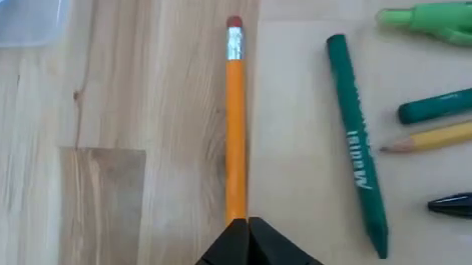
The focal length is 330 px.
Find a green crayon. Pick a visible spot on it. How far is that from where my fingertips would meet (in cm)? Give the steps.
Where the fingertips would meet: pixel (249, 234), depth ≈ 11.0 cm
Green crayon: pixel (365, 175), depth ≈ 12.0 cm
Ahead = object depth − fingertip depth = 12.0 − 11.0 = 1.0 cm
Right of the fingertips ≈ 4.4 cm
Down from the fingertips ≈ -2.0 cm
Distance = √(ahead² + right² + down²) = √(1.0² + 4.4² + (-2.0)²) = 4.9 cm
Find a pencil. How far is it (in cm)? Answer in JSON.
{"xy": [439, 138], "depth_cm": 11.9}
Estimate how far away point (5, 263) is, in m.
0.138
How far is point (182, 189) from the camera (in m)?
0.133
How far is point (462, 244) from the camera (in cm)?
11.7
